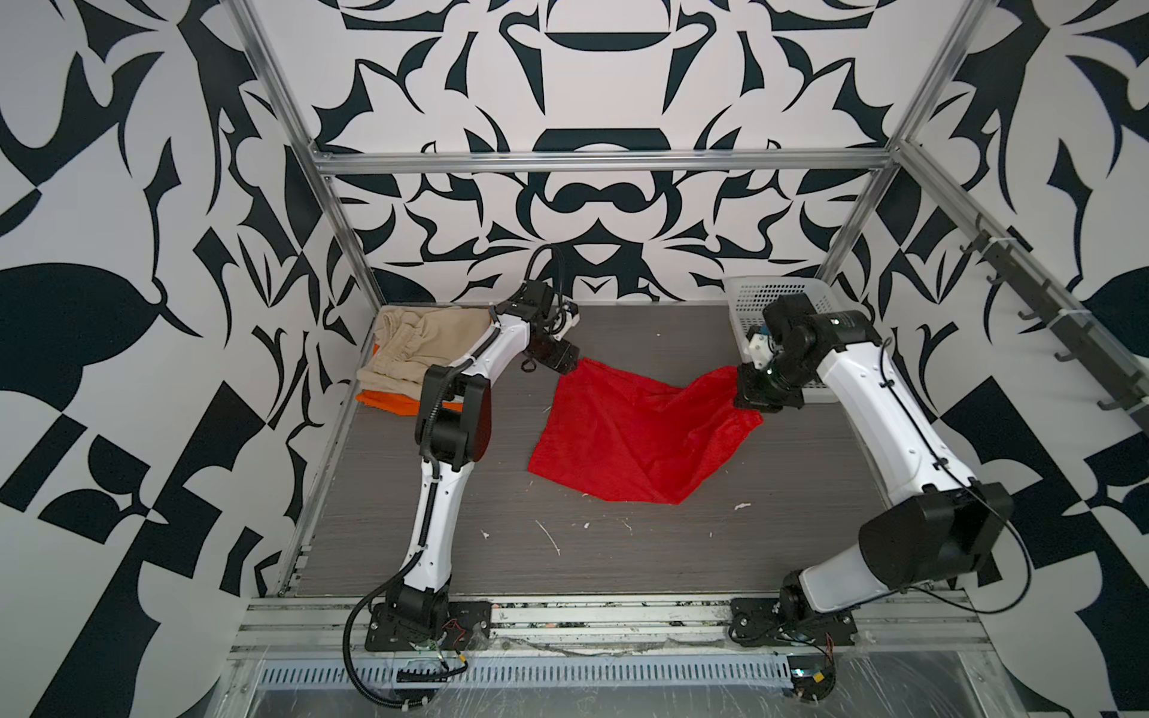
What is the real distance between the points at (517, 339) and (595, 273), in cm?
50.9
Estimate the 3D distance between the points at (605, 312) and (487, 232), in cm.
37.1
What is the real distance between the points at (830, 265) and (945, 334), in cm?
39.3
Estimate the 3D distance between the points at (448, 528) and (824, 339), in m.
0.56
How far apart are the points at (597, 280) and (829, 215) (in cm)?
58.3
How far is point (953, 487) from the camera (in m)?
0.43
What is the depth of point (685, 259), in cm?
119.1
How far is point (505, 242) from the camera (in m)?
1.13
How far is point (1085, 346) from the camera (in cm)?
56.3
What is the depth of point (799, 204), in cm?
107.0
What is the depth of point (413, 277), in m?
1.22
